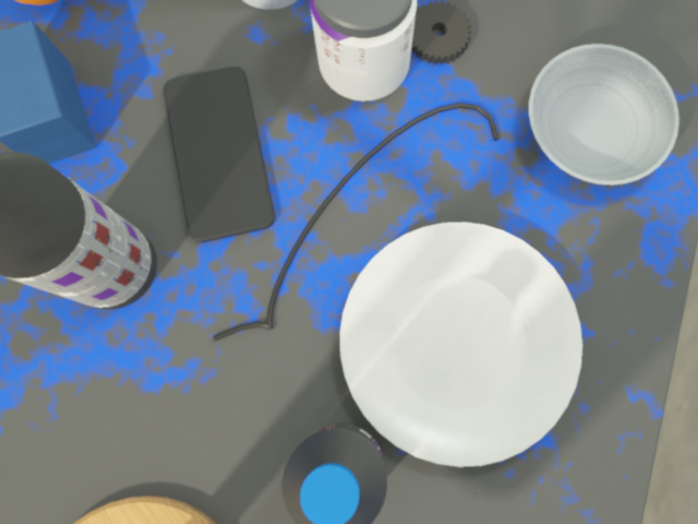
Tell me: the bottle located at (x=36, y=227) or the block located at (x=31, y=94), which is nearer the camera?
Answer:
bottle
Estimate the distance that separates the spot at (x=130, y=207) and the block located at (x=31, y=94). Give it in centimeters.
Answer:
10.8
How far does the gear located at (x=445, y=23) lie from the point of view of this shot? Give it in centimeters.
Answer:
55.1
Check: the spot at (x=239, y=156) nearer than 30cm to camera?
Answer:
No.
